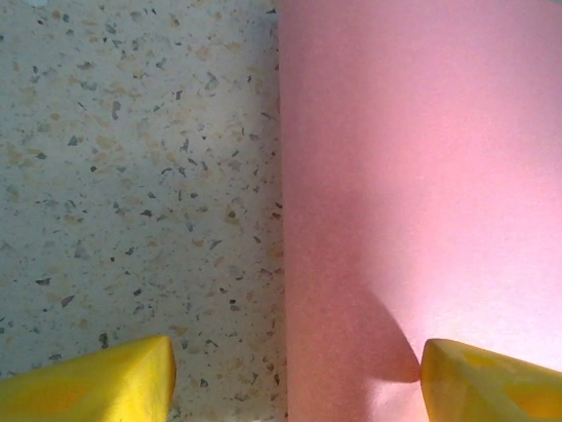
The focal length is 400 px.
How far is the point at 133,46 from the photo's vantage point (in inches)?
4.40

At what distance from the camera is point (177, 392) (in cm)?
11.0

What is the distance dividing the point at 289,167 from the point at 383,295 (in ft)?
0.131

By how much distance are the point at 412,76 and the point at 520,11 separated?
47 mm

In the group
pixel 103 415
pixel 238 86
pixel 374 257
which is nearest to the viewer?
pixel 103 415

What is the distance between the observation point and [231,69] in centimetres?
11.7

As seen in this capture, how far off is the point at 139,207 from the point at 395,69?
7.6 cm

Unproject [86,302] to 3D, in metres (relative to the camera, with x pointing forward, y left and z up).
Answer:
(0.106, 0.051, -0.024)

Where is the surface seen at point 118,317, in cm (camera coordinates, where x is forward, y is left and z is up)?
(10.8, 4.4, -2.9)

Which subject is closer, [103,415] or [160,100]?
[103,415]

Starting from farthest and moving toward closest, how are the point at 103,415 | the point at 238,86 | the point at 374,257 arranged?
1. the point at 238,86
2. the point at 374,257
3. the point at 103,415

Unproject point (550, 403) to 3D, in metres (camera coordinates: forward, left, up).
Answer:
(0.068, -0.047, -0.034)

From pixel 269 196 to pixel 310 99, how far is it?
0.105 ft

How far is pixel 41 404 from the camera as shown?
0.070 metres

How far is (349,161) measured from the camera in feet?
0.317

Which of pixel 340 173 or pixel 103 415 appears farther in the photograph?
pixel 340 173

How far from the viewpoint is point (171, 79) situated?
4.46 inches

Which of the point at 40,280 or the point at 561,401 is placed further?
the point at 40,280

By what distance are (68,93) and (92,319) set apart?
0.199 ft

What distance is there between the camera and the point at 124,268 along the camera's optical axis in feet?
0.357

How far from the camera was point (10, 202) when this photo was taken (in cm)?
10.4

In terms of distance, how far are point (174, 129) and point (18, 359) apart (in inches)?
2.83

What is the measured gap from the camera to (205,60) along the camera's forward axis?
0.116m
